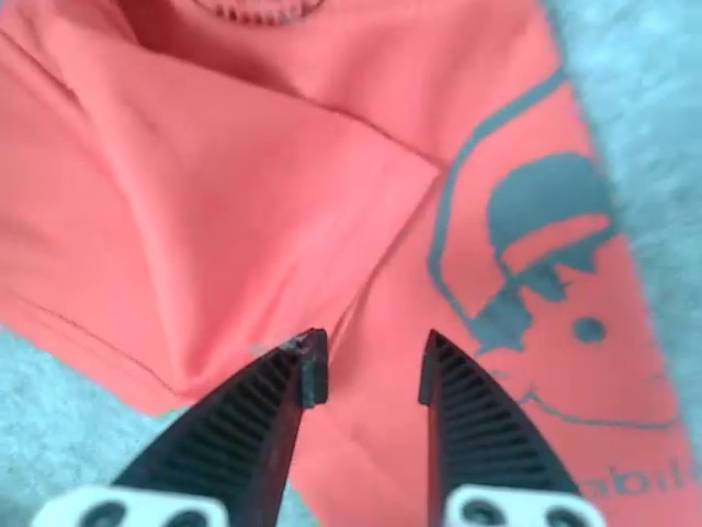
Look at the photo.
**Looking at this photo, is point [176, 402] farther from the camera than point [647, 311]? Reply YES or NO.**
YES

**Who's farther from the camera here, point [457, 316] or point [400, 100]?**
point [457, 316]

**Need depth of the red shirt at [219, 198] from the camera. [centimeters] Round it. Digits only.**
16

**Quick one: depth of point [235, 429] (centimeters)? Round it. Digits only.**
9

